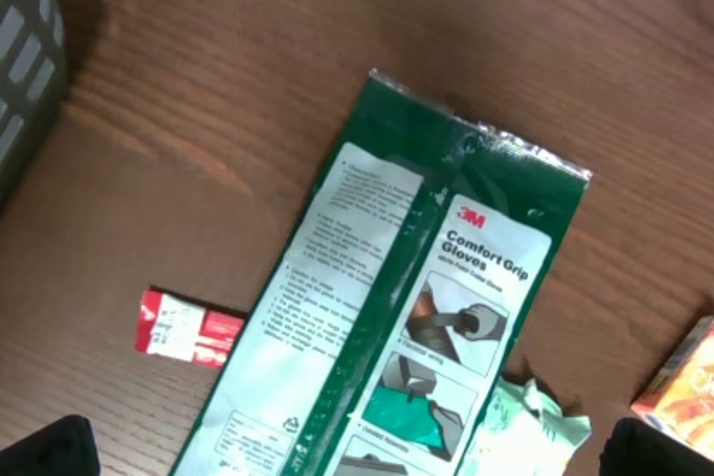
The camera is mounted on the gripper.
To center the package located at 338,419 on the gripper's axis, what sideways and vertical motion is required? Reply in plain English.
The in-plane displacement from the gripper axis to the package located at 338,419 amounts to 0.3 cm left and 13.2 cm down.
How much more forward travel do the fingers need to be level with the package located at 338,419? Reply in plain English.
Projected onto the approach axis, the distance from the fingertips to the package located at 338,419 comes to 14.9 cm.
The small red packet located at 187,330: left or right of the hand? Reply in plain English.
The small red packet located at 187,330 is positioned to the gripper's left.
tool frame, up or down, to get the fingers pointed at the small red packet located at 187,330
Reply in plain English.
For pointing at the small red packet located at 187,330, the required vertical shift in the gripper frame is down.
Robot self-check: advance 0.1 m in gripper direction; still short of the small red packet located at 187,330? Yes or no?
Yes
